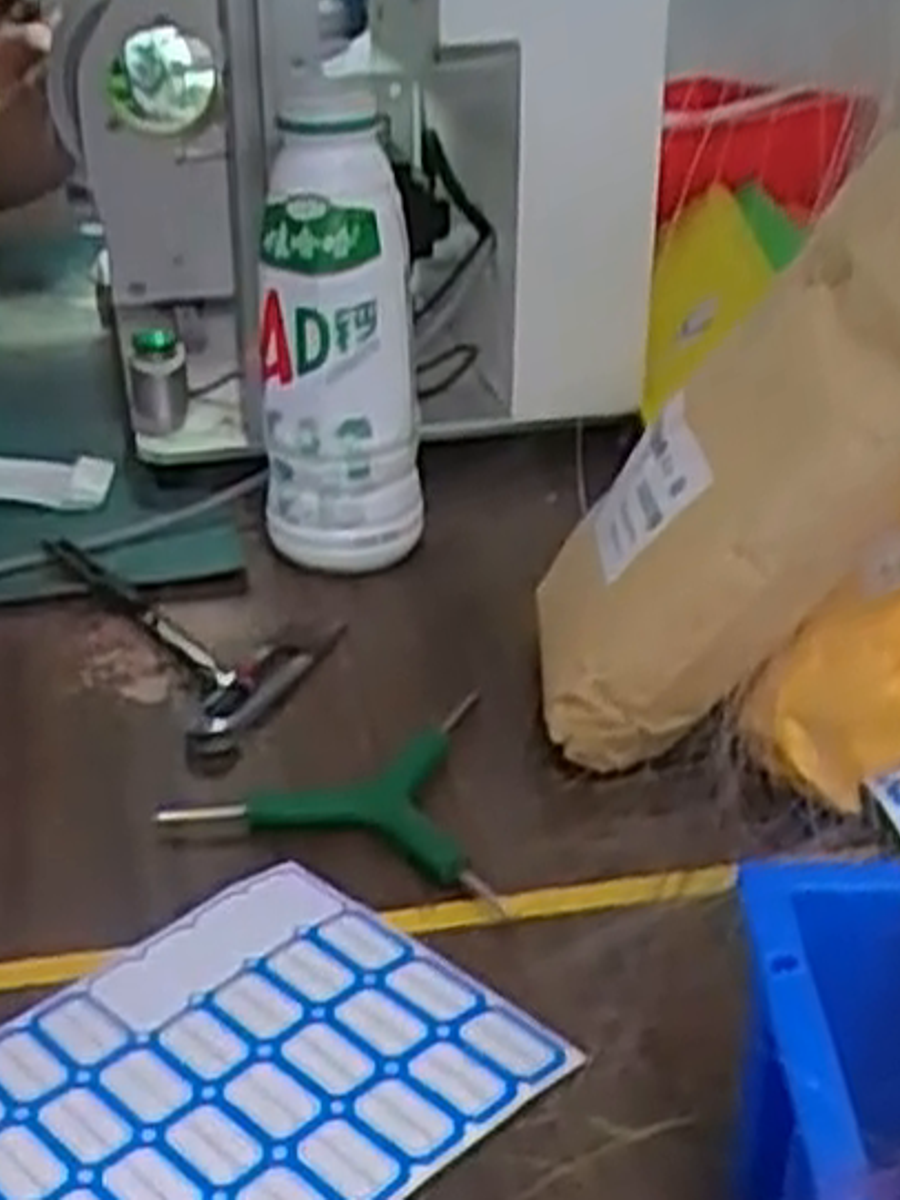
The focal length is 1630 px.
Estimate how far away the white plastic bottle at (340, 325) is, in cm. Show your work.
Edge pixels: (321, 76), (347, 574)
Actual span parallel to the image plane ≈ 21.0 cm
Span in pixels = √((347 − 321)² + (574 − 76)²) = 499 px
Depth = focal length × actual span ÷ span in pixels = 1630 × 21.0 ÷ 499 = 68.6 cm
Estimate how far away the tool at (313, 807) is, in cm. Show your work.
Edge pixels: (155, 816), (504, 912)
Actual span parallel to the image plane ≈ 12.3 cm
Span in pixels = √((504 − 155)² + (912 − 816)²) = 362 px
Depth = focal length × actual span ÷ span in pixels = 1630 × 12.3 ÷ 362 = 55.4 cm
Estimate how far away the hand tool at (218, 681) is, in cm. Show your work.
Edge pixels: (44, 543), (344, 634)
Actual span parallel to the image plane ≈ 12.3 cm
Span in pixels = √((344 − 44)² + (634 − 543)²) = 313 px
Depth = focal length × actual span ÷ span in pixels = 1630 × 12.3 ÷ 313 = 64.1 cm
